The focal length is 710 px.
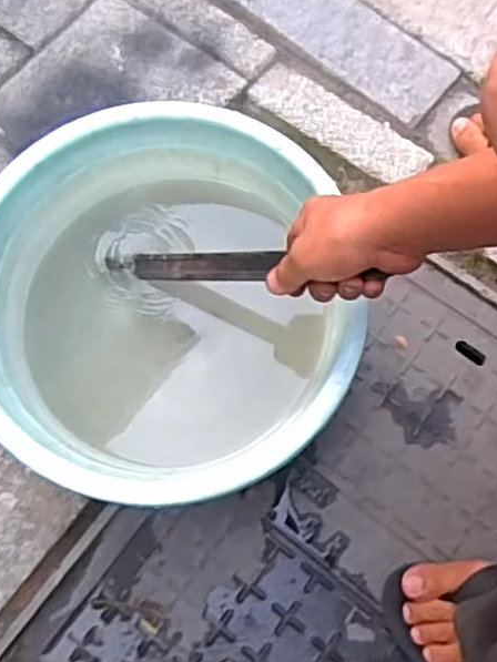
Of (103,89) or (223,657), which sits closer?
(223,657)

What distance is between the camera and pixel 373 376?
0.786 meters

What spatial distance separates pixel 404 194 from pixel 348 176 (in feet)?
1.215

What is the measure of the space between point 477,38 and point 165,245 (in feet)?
1.639

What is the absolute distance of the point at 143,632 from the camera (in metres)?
0.725

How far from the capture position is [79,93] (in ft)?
2.899

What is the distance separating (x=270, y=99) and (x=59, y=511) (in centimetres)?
53.9

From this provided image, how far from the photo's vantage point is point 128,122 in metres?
0.697

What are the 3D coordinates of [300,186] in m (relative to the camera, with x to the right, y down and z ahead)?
(0.052, -0.144, 0.703)

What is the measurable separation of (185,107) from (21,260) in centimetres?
22.5

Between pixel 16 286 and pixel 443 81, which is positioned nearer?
pixel 16 286

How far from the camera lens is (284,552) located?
0.742 meters

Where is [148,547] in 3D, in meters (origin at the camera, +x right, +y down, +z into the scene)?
(-0.102, 0.220, 0.753)

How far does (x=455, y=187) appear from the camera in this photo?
18.19 inches

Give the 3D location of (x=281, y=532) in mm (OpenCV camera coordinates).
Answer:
(34, 205, 748)

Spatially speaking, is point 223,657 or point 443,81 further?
point 443,81

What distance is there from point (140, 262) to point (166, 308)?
6.1 cm

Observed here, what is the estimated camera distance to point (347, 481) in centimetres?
75.8

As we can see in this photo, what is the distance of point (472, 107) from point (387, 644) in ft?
2.021

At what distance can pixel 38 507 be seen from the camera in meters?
0.748

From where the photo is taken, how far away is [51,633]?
726 mm
